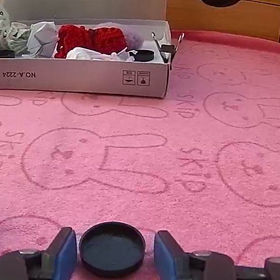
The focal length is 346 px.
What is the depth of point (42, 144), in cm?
25.8
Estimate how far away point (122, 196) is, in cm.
21.0
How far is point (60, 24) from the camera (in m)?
0.52
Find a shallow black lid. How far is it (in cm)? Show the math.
Pixel: (112, 248)
Edges: (111, 222), (111, 278)
Size in pixels = 278 − 222 = 56 px
Actual size ≈ 2.6 cm
Depth = focal length × actual size ÷ size in pixels = 346 × 2.6 ÷ 56 = 16.1 cm
